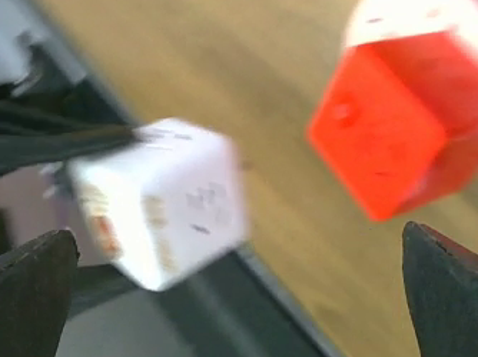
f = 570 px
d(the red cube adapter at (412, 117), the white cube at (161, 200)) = 107 mm
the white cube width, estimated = 77 mm
